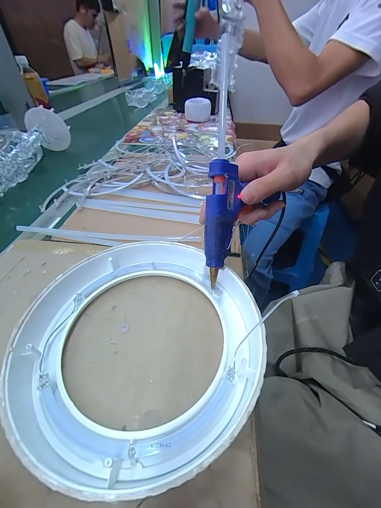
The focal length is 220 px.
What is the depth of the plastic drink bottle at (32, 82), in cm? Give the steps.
Edges: (20, 55), (45, 108)
True span: about 19.2 cm
Span in the image = sqrt((45 - 20)^2 + (108 - 55)^2) = 59 px
Depth = focal length * true span / span in the image = 220 * 19.2 / 59 = 71.6 cm
